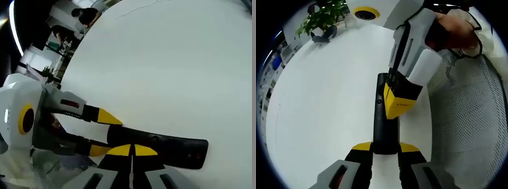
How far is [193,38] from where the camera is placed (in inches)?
5.07

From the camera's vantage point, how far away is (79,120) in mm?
261

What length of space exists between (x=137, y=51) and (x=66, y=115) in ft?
1.143

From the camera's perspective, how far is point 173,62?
0.469 ft

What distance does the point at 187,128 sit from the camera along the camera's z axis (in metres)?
0.101

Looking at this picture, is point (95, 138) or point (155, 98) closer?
point (155, 98)

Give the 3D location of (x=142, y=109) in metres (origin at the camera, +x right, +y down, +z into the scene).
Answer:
(0.026, 0.023, 0.152)

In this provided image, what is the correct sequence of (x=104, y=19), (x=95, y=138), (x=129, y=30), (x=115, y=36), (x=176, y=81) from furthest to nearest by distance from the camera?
(x=104, y=19), (x=115, y=36), (x=129, y=30), (x=95, y=138), (x=176, y=81)

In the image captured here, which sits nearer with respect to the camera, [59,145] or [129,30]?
[59,145]

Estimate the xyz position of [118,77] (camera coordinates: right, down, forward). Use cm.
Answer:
(-1.8, -3.8, 21.3)

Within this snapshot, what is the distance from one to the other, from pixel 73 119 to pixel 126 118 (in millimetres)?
225

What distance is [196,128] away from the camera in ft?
0.306

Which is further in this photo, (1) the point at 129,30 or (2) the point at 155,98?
(1) the point at 129,30

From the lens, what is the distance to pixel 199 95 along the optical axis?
10.3cm

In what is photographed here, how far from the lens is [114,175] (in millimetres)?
48

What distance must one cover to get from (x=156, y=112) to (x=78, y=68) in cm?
42.6

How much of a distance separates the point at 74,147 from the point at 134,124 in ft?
0.327

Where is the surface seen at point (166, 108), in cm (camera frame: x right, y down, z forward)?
(5.7, 2.0, 12.8)

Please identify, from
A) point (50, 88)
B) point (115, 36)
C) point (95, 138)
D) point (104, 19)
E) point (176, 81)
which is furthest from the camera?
point (104, 19)

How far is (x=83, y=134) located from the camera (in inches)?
9.02

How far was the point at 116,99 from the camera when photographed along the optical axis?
0.194 metres

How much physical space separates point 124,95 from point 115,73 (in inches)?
2.57

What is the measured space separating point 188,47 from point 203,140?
14.9 cm
